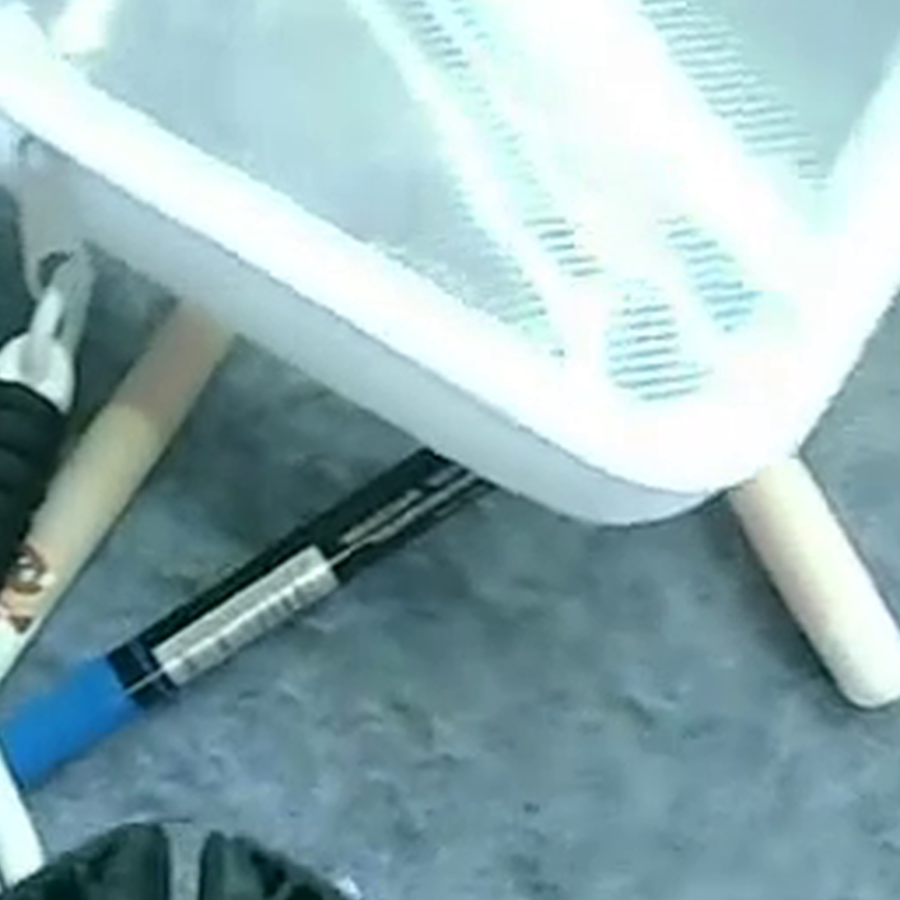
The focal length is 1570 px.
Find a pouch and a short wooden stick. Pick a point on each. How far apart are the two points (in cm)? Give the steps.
Pouch: pixel (625, 47), depth ~ 22.6 cm
Short wooden stick: pixel (824, 583), depth ~ 23.2 cm
Offset across the image ~ 8.2 cm
Depth offset = 23.2 - 22.6 = 0.6 cm
Distance = sqrt(offset across the image**2 + depth offset**2) = sqrt(8.2**2 + 0.6**2) = 8.2 cm
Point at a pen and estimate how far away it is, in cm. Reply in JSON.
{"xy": [246, 611], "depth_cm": 22.7}
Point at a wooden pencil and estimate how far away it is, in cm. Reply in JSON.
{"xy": [127, 464], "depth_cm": 23.3}
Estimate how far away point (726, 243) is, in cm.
20.9
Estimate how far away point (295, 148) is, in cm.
21.3
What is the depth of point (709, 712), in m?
0.237
